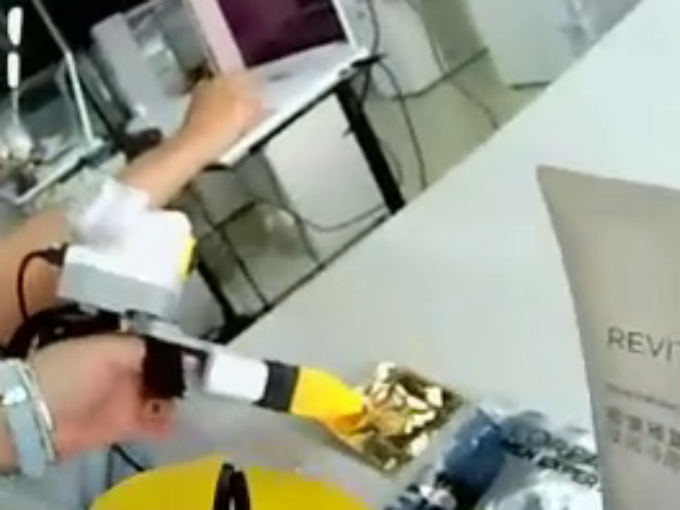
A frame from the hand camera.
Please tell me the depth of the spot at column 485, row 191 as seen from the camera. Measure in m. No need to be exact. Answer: Approx. 0.51 meters.
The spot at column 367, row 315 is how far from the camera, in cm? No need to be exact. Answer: Approx. 42 centimeters.
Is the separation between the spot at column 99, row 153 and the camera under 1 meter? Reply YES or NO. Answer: NO.
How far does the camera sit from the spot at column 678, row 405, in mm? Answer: Approx. 75 millimeters.
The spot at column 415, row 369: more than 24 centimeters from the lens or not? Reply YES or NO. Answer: YES.
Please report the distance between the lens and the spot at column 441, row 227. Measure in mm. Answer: Approx. 485 millimeters.
